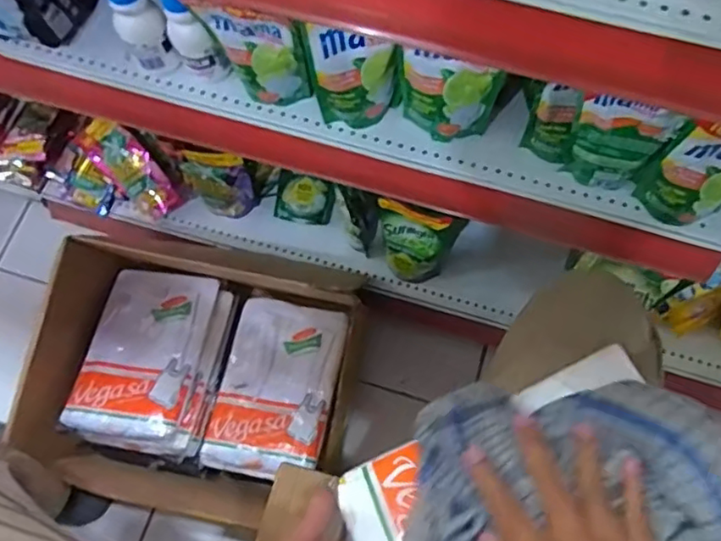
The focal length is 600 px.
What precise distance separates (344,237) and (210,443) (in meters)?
0.334

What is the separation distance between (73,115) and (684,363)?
38.51 inches

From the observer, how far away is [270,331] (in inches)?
33.40

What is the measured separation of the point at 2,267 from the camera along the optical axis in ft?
3.443

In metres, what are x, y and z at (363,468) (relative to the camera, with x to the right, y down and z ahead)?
(0.003, 0.131, 0.399)

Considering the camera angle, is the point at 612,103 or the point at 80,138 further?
the point at 80,138

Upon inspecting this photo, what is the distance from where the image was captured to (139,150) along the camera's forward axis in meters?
0.864

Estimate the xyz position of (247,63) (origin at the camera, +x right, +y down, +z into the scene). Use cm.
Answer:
(-10.5, -19.5, 57.3)

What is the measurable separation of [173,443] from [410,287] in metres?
0.375

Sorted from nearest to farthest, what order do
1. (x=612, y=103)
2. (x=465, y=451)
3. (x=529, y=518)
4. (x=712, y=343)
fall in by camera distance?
(x=529, y=518)
(x=465, y=451)
(x=612, y=103)
(x=712, y=343)

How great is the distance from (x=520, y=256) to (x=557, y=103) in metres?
0.354

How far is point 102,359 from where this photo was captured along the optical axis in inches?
32.71

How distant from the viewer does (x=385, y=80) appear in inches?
22.25

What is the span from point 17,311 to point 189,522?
1.637ft

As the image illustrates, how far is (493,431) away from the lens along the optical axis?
1.263 feet

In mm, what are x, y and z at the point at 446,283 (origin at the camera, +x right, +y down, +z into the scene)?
(124, 19, 852)

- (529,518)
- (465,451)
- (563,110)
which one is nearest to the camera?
(529,518)

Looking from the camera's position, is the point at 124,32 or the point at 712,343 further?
the point at 712,343

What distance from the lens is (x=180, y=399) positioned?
0.795 m

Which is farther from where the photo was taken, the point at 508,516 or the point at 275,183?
the point at 275,183

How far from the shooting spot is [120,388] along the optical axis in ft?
2.640

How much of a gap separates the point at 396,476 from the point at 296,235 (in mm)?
558

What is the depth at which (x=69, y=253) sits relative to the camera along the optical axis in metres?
0.779
